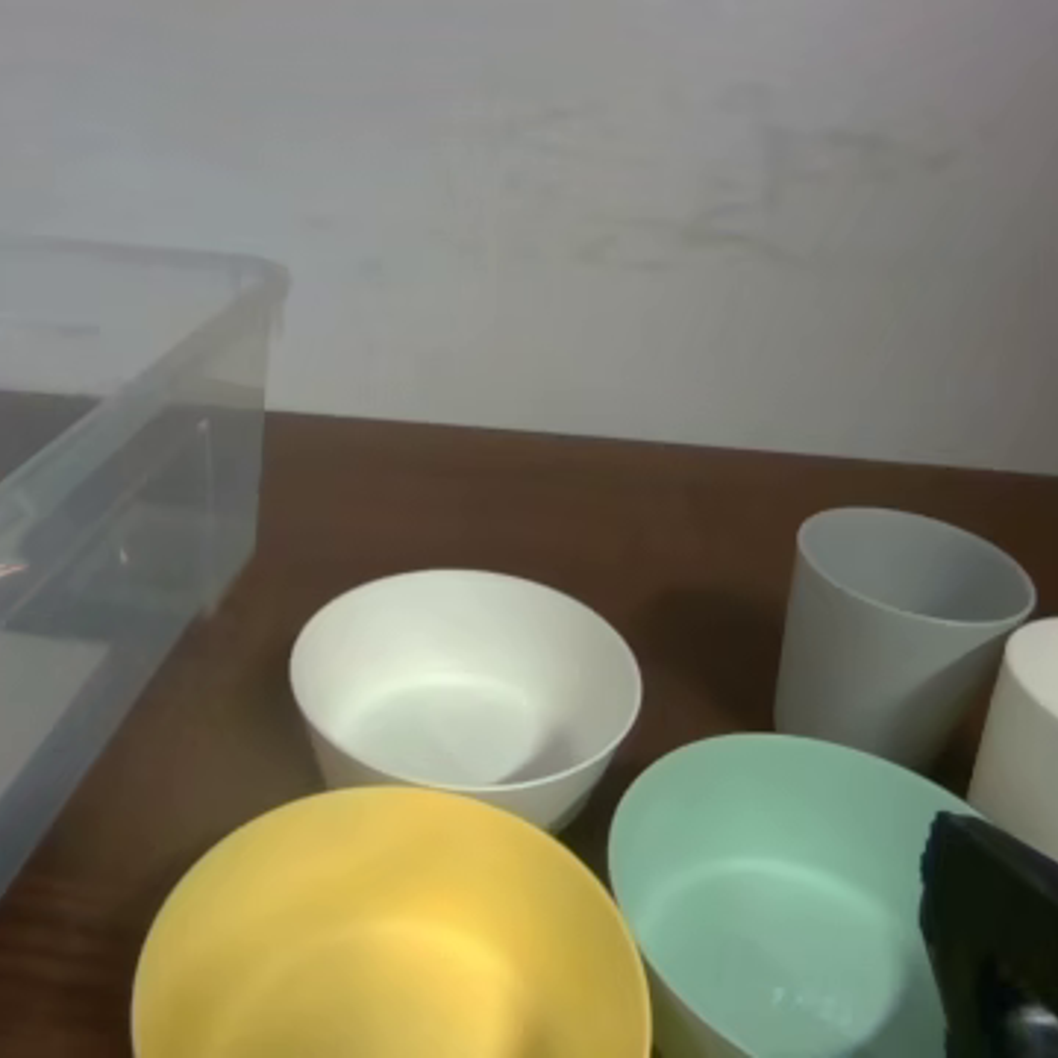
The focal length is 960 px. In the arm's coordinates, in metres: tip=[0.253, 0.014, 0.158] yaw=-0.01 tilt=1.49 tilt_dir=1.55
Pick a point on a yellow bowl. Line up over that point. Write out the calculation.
Yellow bowl: pixel (386, 927)
Going straight down, the gripper lands: below the image
Error right in the image ≈ -0.003 m
Error up in the image ≈ 0.121 m
Image right, in the arm's axes = (cos(yaw), sin(yaw)) = (cos(-0.01), sin(-0.01)) = (1.000, -0.010)
Image up, in the arm's axes = (-sin(yaw), cos(yaw)) = (0.010, 1.000)
Move = error right × image right + error up × image up = -0.003 × (1.000, -0.010) + 0.121 × (0.010, 1.000) = (-0.002, 0.121) m
Goal = tip + move = (0.253, 0.014) + (-0.002, 0.121) = (0.251, 0.135) m
Distance to move = √((-0.002)² + 0.121²) = 0.121 m
Lined up to begin with (within 0.02 m)? 0.121 ≥ 0.02, so no
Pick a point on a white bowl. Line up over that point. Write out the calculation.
White bowl: pixel (465, 677)
Going straight down, the gripper lands: below the image
Error right in the image ≈ 0.025 m
Error up in the image ≈ 0.237 m
Image right, in the arm's axes = (cos(yaw), sin(yaw)) = (cos(-0.01), sin(-0.01)) = (1.000, -0.010)
Image up, in the arm's axes = (-sin(yaw), cos(yaw)) = (0.010, 1.000)
Move = error right × image right + error up × image up = 0.025 × (1.000, -0.010) + 0.237 × (0.010, 1.000) = (0.027, 0.237) m
Goal = tip + move = (0.253, 0.014) + (0.027, 0.237) = (0.280, 0.251) m
Distance to move = √(0.027² + 0.237²) = 0.239 m
Lined up to begin with (within 0.02 m)? 0.239 ≥ 0.02, so no
